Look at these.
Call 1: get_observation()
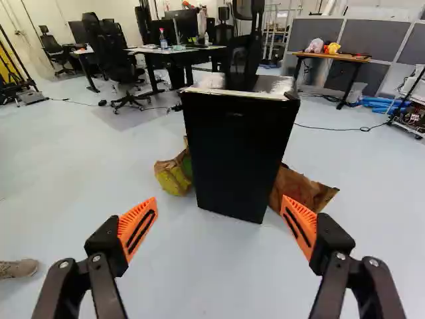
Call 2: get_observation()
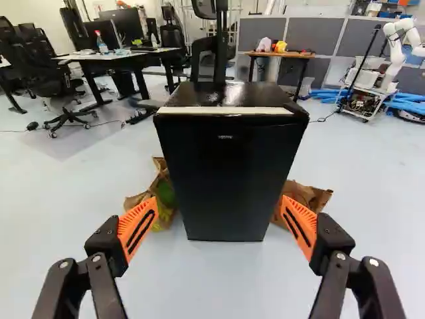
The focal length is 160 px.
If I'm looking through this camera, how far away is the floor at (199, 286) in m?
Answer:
0.80
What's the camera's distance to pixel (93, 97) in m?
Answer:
3.14
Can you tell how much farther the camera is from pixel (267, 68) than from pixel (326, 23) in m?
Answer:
0.74
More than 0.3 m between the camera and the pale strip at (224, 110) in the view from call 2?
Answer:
yes
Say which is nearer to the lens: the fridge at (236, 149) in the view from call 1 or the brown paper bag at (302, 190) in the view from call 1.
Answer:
fridge
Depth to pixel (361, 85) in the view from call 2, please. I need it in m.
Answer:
2.04
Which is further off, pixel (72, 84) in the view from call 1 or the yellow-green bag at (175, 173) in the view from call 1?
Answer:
pixel (72, 84) in the view from call 1
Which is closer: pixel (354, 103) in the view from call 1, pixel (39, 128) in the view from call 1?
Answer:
pixel (39, 128) in the view from call 1
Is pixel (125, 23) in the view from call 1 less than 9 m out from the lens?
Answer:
yes
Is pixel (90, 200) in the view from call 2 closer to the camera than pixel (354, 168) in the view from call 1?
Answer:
yes
